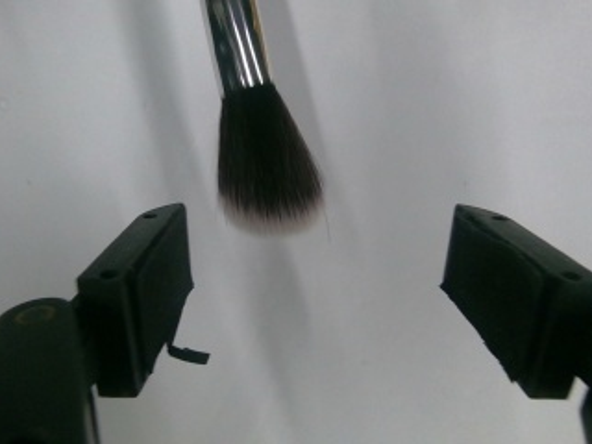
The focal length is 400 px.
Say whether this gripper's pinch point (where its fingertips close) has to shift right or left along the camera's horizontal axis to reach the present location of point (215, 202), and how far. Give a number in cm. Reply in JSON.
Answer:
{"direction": "left", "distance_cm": 3.9}

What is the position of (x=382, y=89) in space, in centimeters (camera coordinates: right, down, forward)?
(3.5, -5.4, 16.6)

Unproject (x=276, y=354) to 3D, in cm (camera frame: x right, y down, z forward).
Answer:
(-0.9, 6.0, 18.1)

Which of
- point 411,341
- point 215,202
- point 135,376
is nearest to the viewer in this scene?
point 135,376

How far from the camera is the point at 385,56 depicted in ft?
0.537

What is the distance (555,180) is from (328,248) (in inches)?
4.39

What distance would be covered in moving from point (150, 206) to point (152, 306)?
0.090 m

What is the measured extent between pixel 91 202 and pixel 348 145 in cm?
10.6

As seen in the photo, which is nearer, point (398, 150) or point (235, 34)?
point (235, 34)

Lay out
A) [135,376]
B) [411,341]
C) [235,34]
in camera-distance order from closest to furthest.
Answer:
[135,376] < [235,34] < [411,341]

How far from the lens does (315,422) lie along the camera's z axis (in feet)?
0.627

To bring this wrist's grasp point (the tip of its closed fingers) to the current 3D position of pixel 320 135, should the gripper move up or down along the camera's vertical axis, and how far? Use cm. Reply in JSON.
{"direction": "up", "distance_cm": 4.2}

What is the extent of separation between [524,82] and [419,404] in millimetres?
157

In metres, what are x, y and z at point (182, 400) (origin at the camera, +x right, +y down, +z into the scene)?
(-0.051, 0.079, 0.177)

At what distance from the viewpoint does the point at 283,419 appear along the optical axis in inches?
7.39

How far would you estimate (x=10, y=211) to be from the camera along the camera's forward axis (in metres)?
0.153

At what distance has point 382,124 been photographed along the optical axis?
169 millimetres

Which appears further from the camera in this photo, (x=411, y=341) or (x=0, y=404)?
(x=411, y=341)

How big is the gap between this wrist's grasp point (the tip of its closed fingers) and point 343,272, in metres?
0.070

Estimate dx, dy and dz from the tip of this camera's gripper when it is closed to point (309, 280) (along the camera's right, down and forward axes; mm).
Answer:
(0, 19, 64)

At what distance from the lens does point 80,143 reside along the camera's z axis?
0.494 ft

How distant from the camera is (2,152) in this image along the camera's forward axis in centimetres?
14.8

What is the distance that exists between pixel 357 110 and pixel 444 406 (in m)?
0.151

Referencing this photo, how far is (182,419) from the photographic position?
0.587 ft

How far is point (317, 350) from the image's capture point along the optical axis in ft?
0.604

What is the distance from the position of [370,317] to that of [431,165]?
73 millimetres
